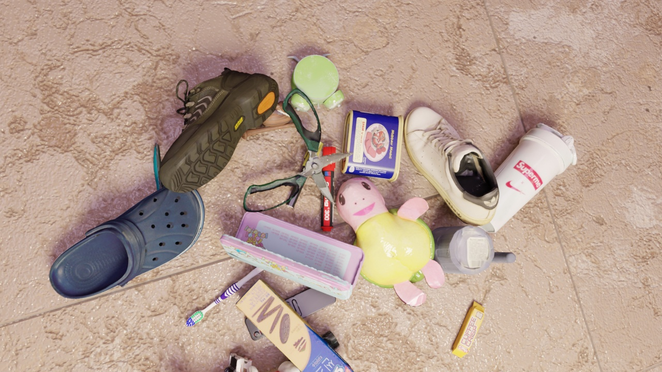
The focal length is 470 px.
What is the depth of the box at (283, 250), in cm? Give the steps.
Edges: (221, 235), (354, 286)
Real size across the view ≈ 21.8 cm
Size in pixels = √((354 - 221)² + (286 - 235)²) = 142 px
Depth = focal length × real size / size in pixels = 470 × 21.8 / 142 = 72.2 cm
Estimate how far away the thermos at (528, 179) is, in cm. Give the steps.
Edges: (480, 227), (574, 146)
Real size across the view ≈ 22.3 cm
Size in pixels = √((574 - 480)² + (227 - 146)²) = 124 px
Depth = focal length × real size / size in pixels = 470 × 22.3 / 124 = 84.5 cm
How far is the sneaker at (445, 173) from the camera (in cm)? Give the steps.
Edges: (408, 113), (494, 215)
Real size across the view ≈ 22.3 cm
Size in pixels = √((494 - 408)² + (215 - 113)²) = 133 px
Depth = focal length × real size / size in pixels = 470 × 22.3 / 133 = 78.8 cm
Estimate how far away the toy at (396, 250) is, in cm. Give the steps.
Edges: (367, 178), (413, 306)
Real size across the view ≈ 22.8 cm
Size in pixels = √((413 - 367)² + (306 - 178)²) = 136 px
Depth = focal length × real size / size in pixels = 470 × 22.8 / 136 = 78.8 cm
